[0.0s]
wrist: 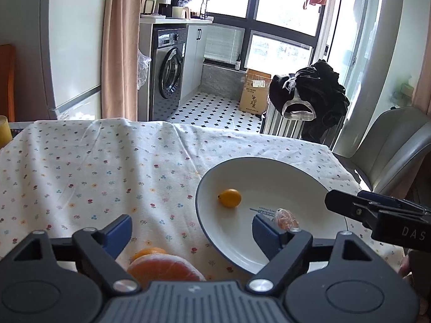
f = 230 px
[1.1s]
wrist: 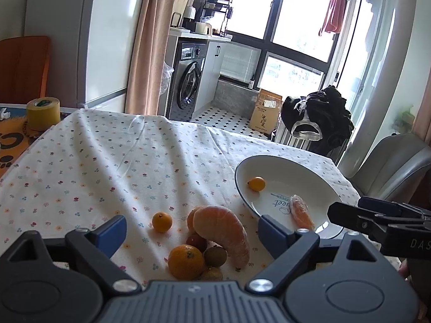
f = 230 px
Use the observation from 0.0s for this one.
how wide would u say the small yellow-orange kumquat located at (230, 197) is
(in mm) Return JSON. {"result_mm": 27}
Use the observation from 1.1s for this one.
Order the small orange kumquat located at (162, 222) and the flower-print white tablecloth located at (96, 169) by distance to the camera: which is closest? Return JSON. {"result": "small orange kumquat"}
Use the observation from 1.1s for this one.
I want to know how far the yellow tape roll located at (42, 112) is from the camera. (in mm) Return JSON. {"result_mm": 395}
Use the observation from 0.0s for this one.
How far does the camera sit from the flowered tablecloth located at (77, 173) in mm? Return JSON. {"result_mm": 321}
